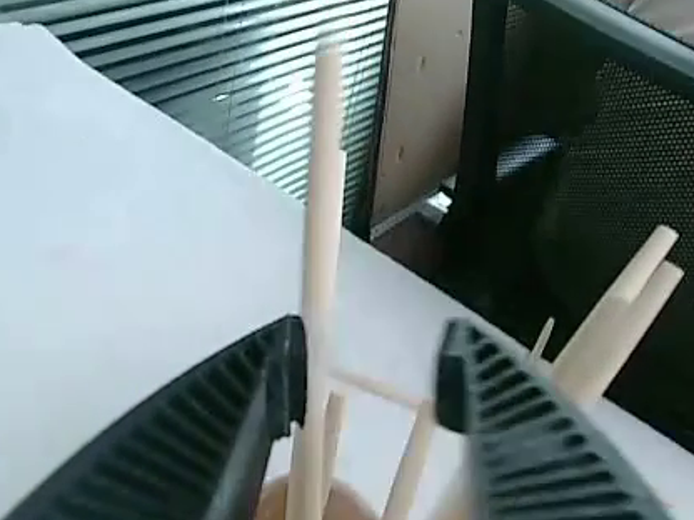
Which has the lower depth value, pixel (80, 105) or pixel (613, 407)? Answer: Pixel (613, 407).
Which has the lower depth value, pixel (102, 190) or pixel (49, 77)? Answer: Pixel (102, 190).
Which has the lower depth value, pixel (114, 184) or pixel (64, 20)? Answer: Pixel (114, 184).
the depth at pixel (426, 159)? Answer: 1.318 m.
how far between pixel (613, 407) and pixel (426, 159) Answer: 0.905 m.
